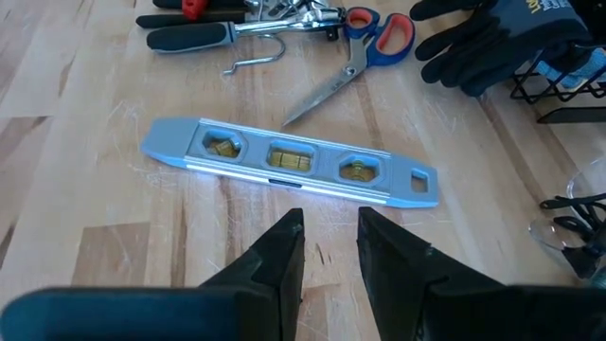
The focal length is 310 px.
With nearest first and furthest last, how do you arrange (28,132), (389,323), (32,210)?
(389,323)
(32,210)
(28,132)

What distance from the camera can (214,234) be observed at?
0.699 ft

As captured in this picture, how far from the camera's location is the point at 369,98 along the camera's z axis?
0.944 feet

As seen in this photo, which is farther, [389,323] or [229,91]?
[229,91]

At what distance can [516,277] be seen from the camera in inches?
8.34

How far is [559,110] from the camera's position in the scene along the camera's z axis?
0.925ft

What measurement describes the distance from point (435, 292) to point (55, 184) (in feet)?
0.868

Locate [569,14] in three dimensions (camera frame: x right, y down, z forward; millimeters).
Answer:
(188, -108, 214)

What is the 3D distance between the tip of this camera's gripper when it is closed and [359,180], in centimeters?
12.2

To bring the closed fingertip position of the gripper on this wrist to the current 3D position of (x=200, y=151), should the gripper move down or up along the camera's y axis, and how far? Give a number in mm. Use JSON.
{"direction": "up", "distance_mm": 31}

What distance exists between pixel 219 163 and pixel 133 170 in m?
0.069

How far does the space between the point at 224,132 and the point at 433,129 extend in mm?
181

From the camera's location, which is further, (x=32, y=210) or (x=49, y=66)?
(x=49, y=66)

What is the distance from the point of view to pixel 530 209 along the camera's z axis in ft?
0.786

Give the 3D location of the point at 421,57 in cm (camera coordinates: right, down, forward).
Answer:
(11.8, -10.9, 30.1)

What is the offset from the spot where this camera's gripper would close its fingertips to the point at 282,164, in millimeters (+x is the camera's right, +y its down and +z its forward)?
(-25, -22, 124)

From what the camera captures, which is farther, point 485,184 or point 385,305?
point 485,184

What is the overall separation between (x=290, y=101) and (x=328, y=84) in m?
0.041

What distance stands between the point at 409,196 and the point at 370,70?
14.5cm

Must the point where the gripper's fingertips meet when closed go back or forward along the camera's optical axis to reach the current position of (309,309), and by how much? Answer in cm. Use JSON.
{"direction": "forward", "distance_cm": 8.4}

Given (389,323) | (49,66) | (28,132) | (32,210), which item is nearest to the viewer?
(389,323)

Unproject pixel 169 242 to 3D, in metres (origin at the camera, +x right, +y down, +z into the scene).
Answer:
(-0.090, 0.050, 0.208)

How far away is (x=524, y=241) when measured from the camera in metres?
0.226

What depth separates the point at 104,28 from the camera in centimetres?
31.1

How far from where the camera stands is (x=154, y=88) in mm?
276

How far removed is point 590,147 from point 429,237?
0.626ft

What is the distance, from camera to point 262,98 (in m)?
0.279
